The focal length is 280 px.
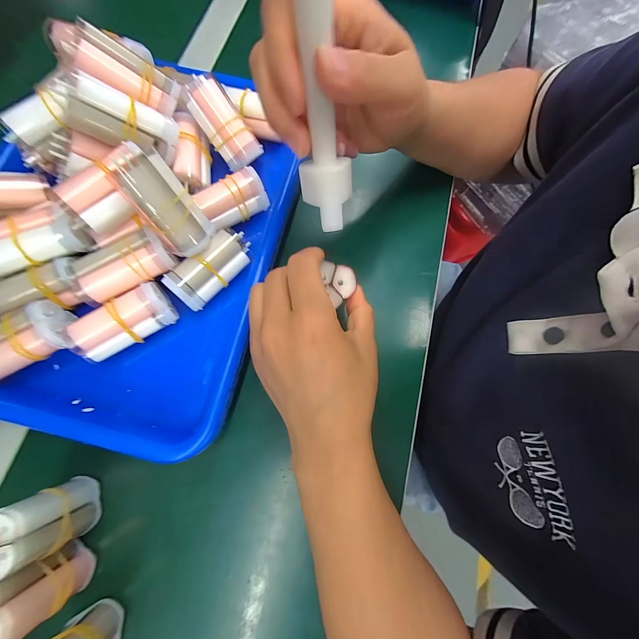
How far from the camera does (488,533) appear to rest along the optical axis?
0.196m

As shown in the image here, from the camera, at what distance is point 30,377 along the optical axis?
207 millimetres

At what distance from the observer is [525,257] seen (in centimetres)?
21.3

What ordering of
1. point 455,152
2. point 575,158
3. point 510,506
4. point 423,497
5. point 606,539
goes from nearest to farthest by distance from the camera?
1. point 606,539
2. point 510,506
3. point 575,158
4. point 455,152
5. point 423,497

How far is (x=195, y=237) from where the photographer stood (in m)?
0.198

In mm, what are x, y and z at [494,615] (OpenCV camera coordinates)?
(110, 186, 177)

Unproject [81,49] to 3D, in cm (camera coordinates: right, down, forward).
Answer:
(-15.7, -17.9, 18.7)

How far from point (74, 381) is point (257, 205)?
199mm

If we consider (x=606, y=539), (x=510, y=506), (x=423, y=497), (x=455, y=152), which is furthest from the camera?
(x=423, y=497)

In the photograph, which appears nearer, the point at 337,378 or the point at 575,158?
the point at 337,378

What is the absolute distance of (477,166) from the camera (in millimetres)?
276

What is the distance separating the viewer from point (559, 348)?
18.3 cm

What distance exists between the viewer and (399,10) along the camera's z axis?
383mm

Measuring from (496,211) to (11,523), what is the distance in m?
0.732

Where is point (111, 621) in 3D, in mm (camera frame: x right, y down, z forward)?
(-134, 194, 181)

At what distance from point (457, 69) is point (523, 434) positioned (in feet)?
1.622

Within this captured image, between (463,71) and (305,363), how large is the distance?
0.510 m

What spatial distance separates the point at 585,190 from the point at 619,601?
0.216 m

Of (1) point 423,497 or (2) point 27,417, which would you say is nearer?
(2) point 27,417

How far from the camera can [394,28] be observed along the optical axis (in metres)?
0.141

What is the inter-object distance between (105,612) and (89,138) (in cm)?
31.9

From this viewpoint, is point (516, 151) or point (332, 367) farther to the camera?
point (516, 151)

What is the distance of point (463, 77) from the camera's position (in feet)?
1.365
